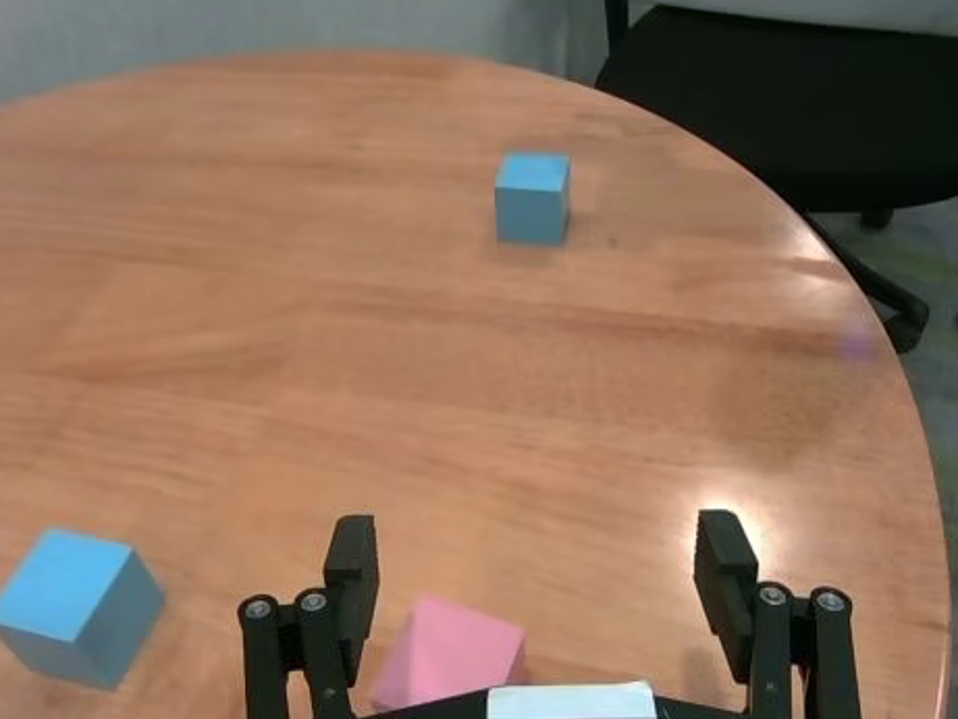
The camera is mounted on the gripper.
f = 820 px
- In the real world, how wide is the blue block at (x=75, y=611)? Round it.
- Close to 4 cm.
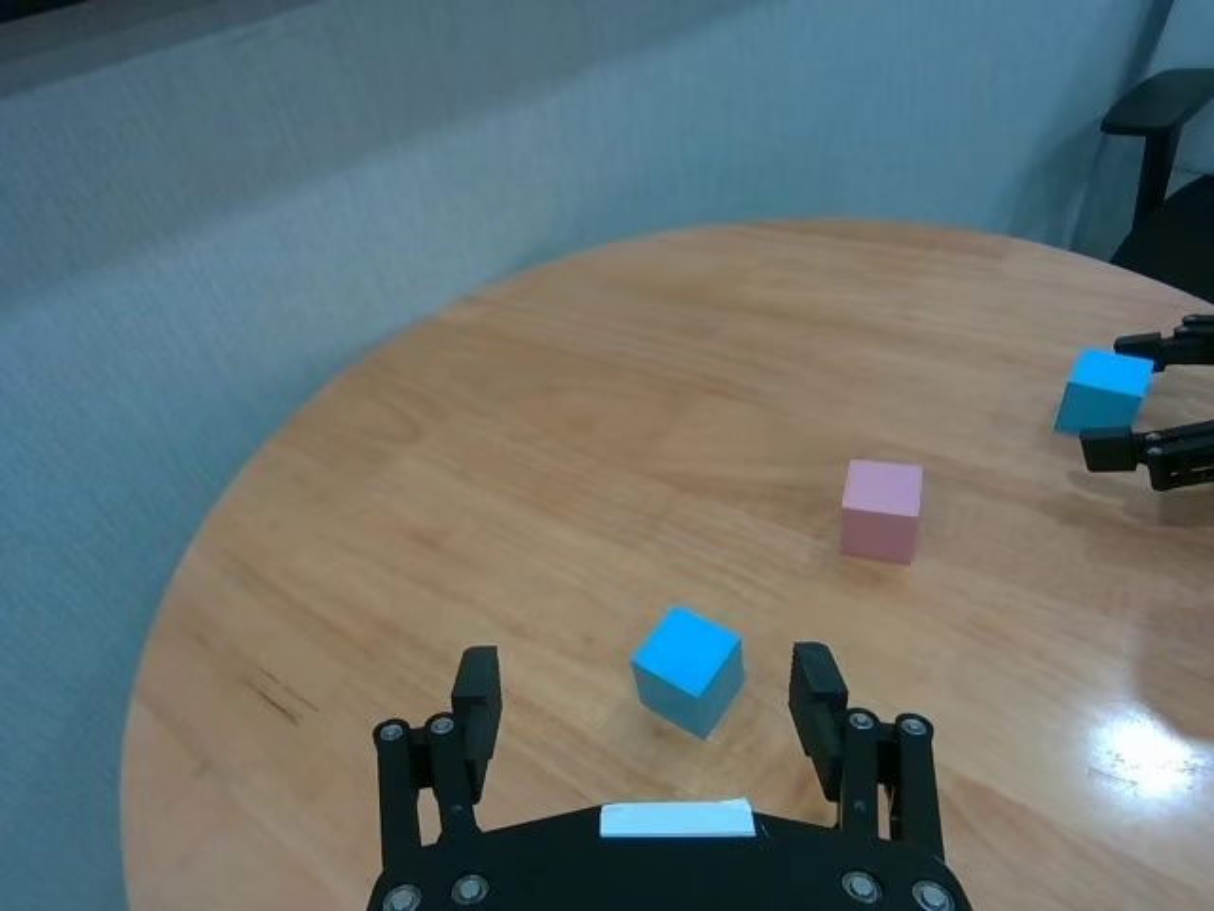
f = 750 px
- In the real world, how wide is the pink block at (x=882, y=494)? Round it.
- Close to 3 cm.
